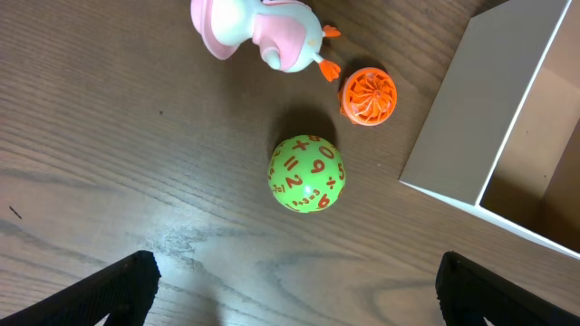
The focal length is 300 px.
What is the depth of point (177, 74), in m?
0.256
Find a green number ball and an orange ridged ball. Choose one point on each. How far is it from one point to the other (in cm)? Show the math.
Green number ball: pixel (307, 172), depth ~ 22.1 cm
Orange ridged ball: pixel (369, 94), depth ~ 26.3 cm
Difference in the image plane ~ 8.9 cm
Depth difference = 26.3 - 22.1 = 4.2 cm
Distance = sqrt(difference in the image plane**2 + depth difference**2) = sqrt(8.9**2 + 4.2**2) = 9.8 cm
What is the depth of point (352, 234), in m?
0.306
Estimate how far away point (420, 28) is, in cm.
29.3
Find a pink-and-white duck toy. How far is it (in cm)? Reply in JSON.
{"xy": [258, 32], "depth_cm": 22.3}
